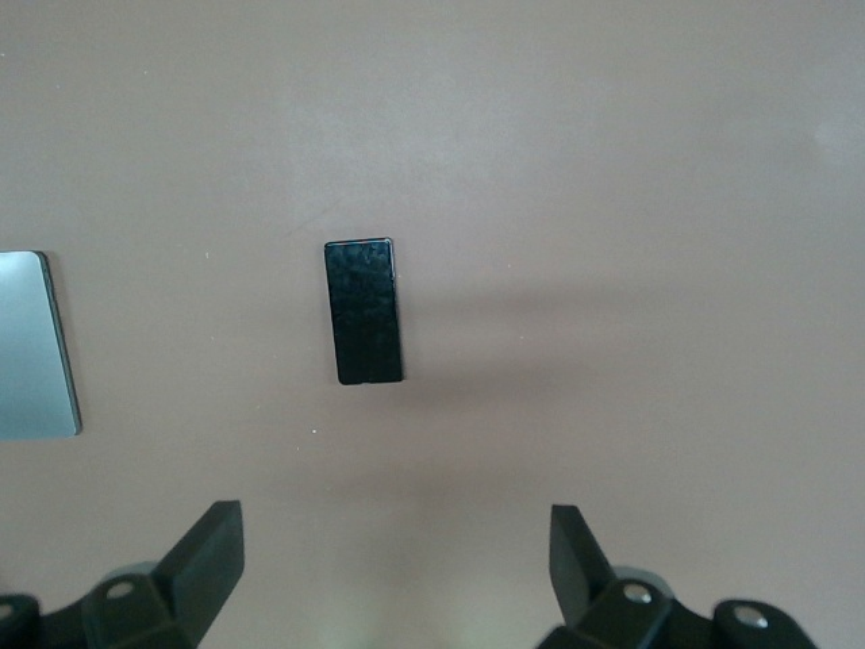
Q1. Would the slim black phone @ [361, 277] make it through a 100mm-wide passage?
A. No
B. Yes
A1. B

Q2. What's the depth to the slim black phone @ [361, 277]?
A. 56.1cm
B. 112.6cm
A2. A

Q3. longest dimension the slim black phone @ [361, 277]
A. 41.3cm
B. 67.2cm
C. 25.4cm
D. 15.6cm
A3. D

